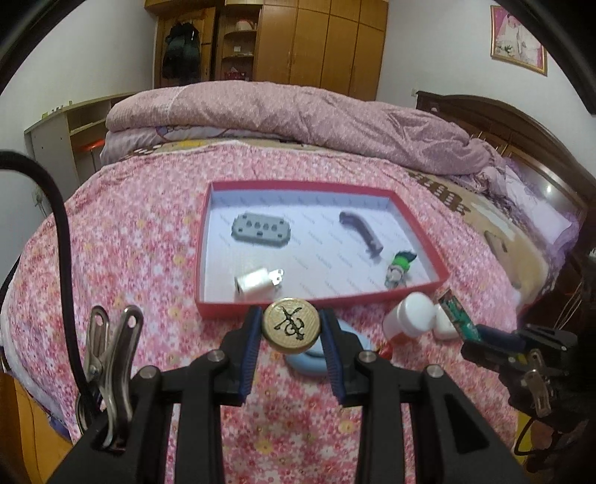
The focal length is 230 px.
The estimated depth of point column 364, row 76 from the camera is 2189 millimeters.
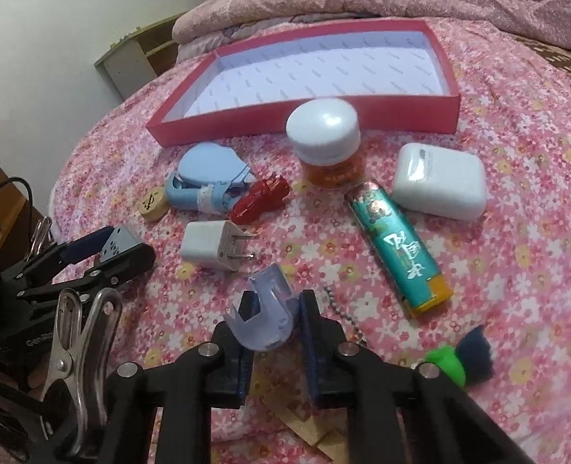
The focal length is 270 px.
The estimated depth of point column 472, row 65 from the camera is 171 millimeters.
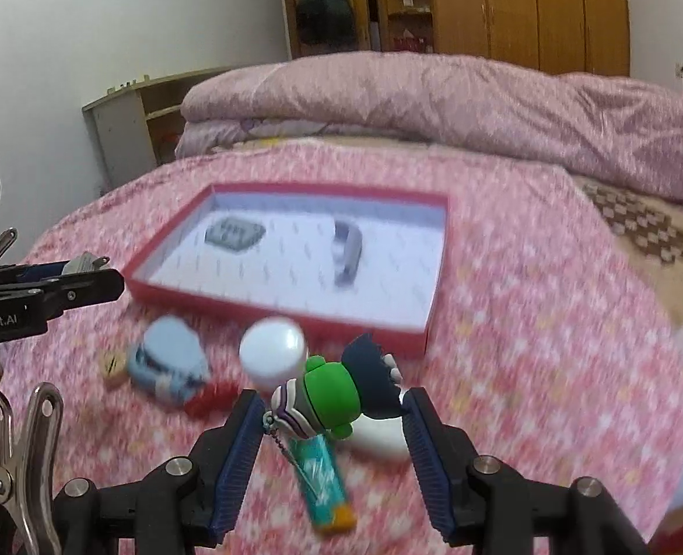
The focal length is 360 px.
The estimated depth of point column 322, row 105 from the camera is 789 millimeters.
